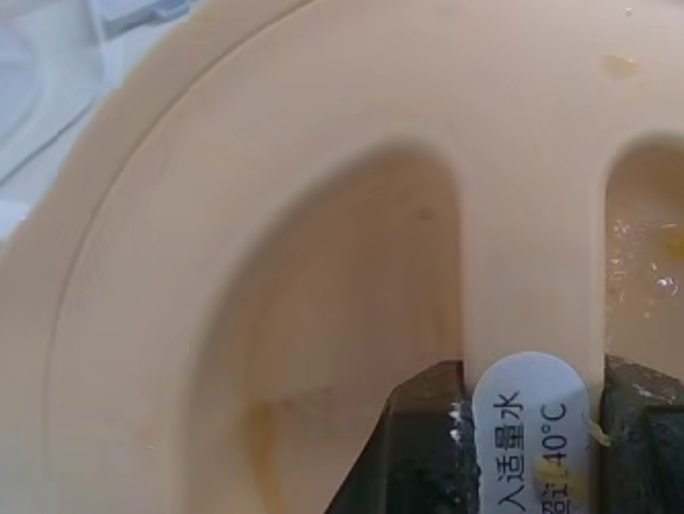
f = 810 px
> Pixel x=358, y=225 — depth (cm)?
It's 10.7 centimetres away.
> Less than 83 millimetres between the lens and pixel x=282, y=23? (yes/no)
No.
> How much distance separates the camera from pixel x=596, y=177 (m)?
About 0.094 metres.
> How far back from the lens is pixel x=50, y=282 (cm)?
Roughly 10.8 centimetres.
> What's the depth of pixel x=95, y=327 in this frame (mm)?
105 millimetres.
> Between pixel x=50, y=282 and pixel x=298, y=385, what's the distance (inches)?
My estimate is 1.4 inches.
